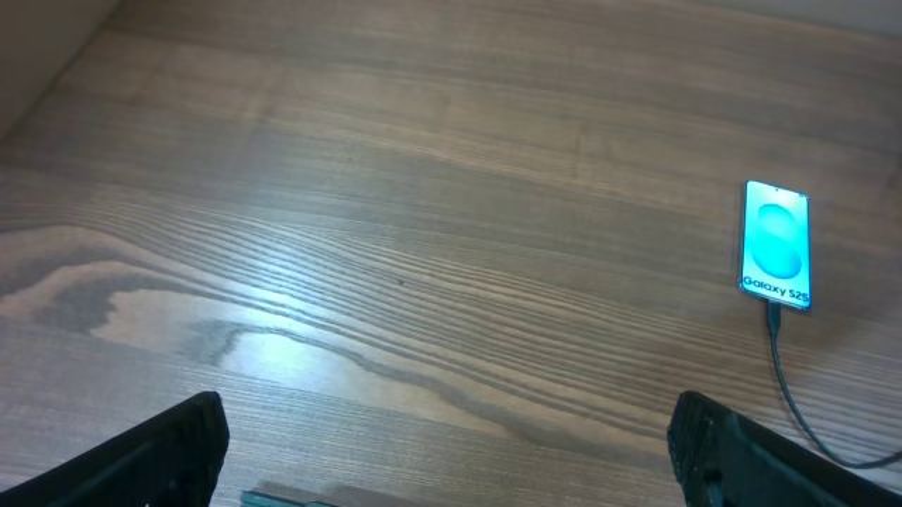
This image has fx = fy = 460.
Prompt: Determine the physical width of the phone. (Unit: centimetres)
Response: It measures about 7.2 cm.

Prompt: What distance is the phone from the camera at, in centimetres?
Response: Looks like 46.6 cm.

